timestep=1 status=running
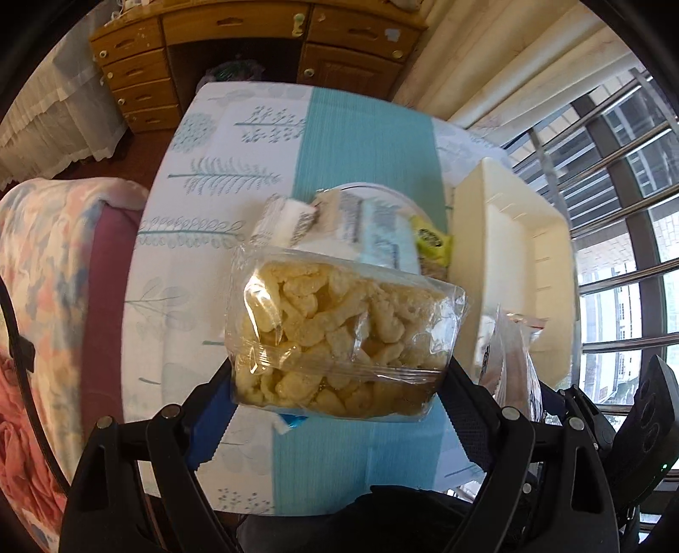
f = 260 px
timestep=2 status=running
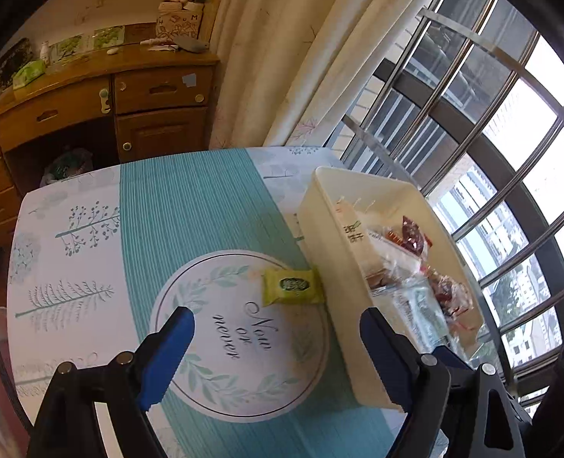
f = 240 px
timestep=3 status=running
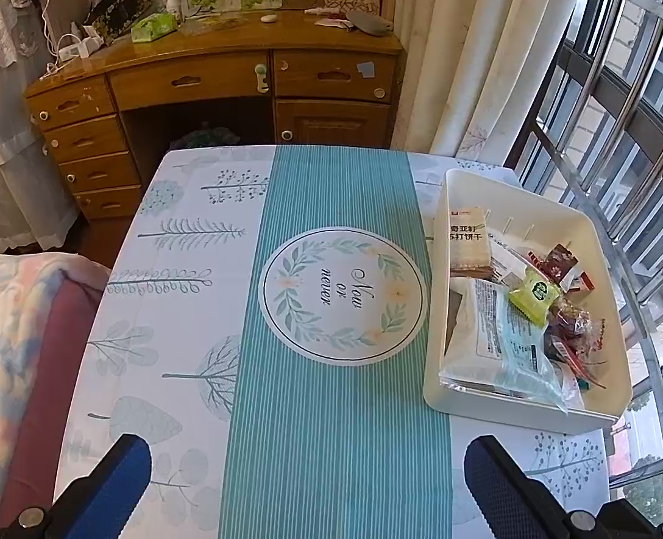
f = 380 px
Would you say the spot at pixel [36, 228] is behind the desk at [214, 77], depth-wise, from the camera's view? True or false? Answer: True.
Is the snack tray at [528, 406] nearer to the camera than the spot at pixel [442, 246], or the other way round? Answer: The snack tray at [528, 406].
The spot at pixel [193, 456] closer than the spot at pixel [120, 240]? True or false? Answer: True.
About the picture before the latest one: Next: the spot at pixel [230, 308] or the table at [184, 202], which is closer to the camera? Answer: The spot at pixel [230, 308].
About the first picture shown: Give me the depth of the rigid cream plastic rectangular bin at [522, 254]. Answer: 40.2cm.
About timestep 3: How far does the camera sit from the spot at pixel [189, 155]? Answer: 62.3cm.
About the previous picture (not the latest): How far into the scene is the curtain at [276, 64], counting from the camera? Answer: 33.1cm.
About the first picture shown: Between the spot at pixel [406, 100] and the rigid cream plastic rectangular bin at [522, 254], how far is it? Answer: 60.2cm.
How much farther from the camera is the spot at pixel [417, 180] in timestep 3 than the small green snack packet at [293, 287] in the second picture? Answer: 33.1cm.
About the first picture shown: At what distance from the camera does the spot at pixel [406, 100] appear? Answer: 65.3cm.
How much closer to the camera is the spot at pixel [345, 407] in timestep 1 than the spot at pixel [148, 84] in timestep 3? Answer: 82.3cm.
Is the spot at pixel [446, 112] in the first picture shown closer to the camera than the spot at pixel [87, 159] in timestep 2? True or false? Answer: True.
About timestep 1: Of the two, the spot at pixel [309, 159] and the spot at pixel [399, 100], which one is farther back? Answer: The spot at pixel [399, 100].
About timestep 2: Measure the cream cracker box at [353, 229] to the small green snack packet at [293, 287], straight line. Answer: 10.5cm.
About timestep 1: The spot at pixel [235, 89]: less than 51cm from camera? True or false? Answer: True.
